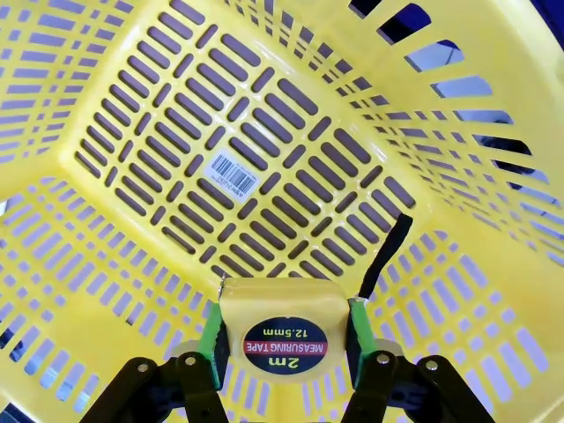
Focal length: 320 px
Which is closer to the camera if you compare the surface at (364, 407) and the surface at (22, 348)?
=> the surface at (364, 407)
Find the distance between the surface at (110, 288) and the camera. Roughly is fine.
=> 0.21 metres
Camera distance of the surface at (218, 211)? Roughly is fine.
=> 0.25 metres
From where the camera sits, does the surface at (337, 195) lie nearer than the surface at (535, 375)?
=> no
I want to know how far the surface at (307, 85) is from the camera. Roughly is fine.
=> 0.21 metres
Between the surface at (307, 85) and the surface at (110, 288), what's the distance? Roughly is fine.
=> 0.20 metres
